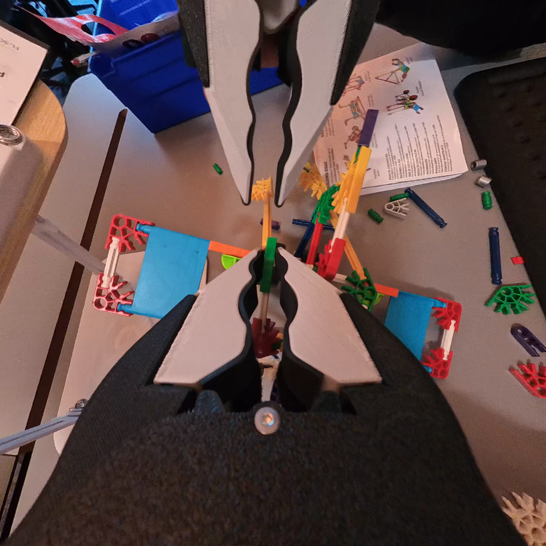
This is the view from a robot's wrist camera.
Input: Measure how far the surface at 119,158 and the yellow rod at 266,224 are from each other. (Unit: cm)
Output: 37.4 cm
Input: The black mat at 508,118 is how far from the camera in cm?
Output: 23.2 cm
Input: Tell me the distance between the red connector at 531,381 and the green connector at 509,298. (Unit: cm)
Output: 6.5 cm
Input: does the blue bin at 153,88 sit closer to the lens than the yellow snowflake connector at 261,189 does
Reply YES or NO.
Output: NO
Input: Is it more than 12 cm from the camera to the green connector at 509,298? Reply YES or NO.
Output: YES
Input: depth from camera for the yellow rod at 266,224
(Unit: cm)
Output: 15.7 cm
Input: Estimate, in the real 3D scene, the distance from the black mat at 508,118 to the yellow snowflake connector at 261,189. (Unit: cm)
Output: 27.0 cm
